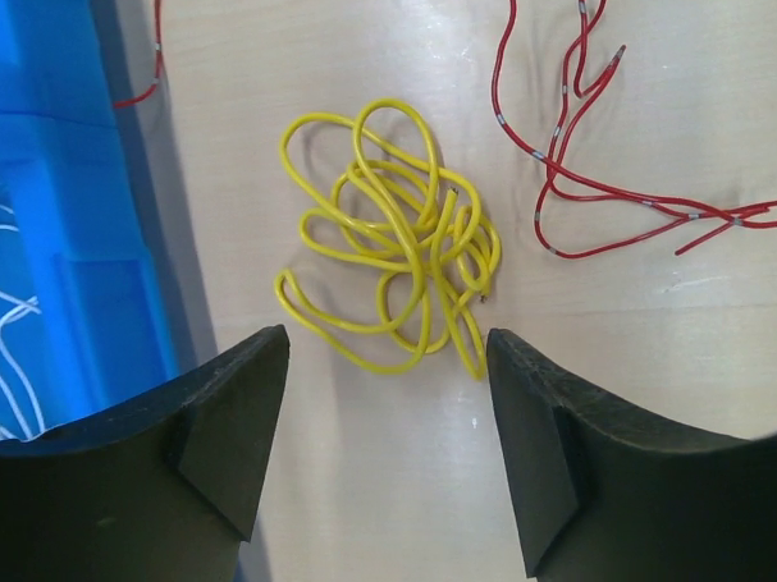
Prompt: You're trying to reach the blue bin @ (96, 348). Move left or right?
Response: left

